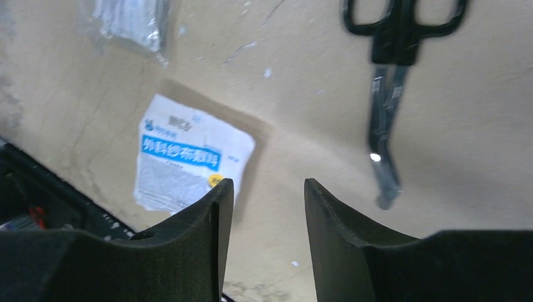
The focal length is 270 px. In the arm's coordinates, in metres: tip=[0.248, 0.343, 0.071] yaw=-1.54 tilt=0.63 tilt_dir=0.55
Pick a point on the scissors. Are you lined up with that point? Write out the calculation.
Scissors: pixel (398, 34)
Where the gripper would land, going straight down: (296, 149)
Gap right in the image ≈ 0.058 m
Gap up in the image ≈ 0.076 m
Image right, in the arm's axes = (cos(yaw), sin(yaw)) = (cos(-1.54), sin(-1.54)) = (0.031, -1.000)
Image up, in the arm's axes = (-sin(yaw), cos(yaw)) = (1.000, 0.031)
Move = gap right × image right + gap up × image up = 0.058 × (0.031, -1.000) + 0.076 × (1.000, 0.031) = (0.078, -0.056) m
Goal = tip + move = (0.248, 0.343) + (0.078, -0.056) = (0.326, 0.287) m
Distance to move = √(0.078² + (-0.056)²) = 0.096 m
Lined up (within 0.02 m)? 0.096 ≥ 0.02, so no
